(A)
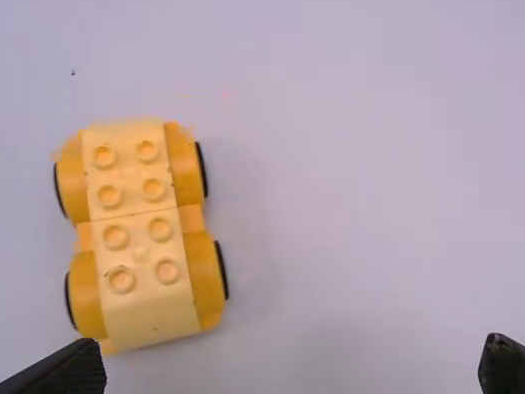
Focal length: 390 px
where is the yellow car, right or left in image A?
left
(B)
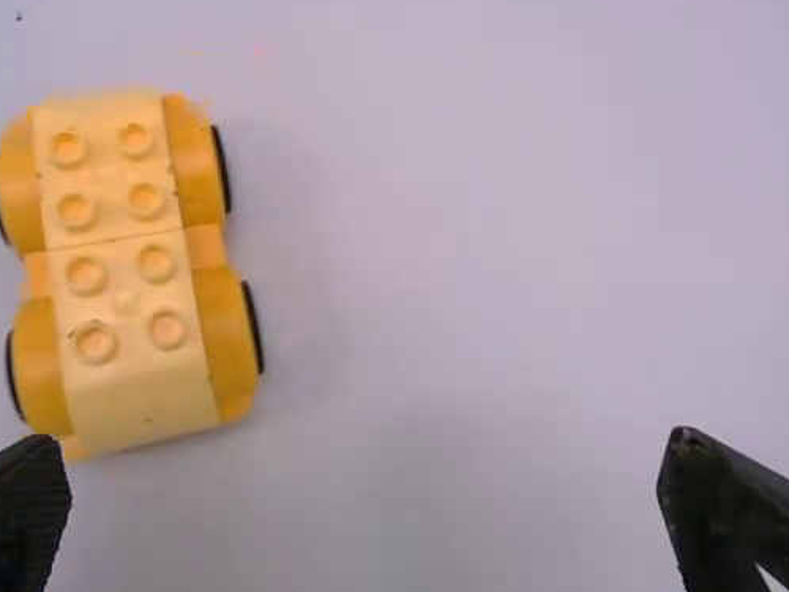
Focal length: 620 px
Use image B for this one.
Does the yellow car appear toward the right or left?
left
